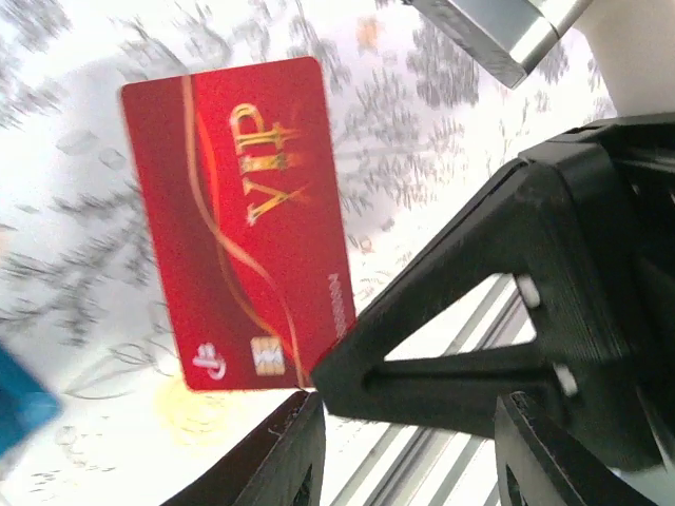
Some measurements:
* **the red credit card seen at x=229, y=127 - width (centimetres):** 5.0
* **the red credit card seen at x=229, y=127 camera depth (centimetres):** 11.0
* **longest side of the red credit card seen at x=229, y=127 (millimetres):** 83
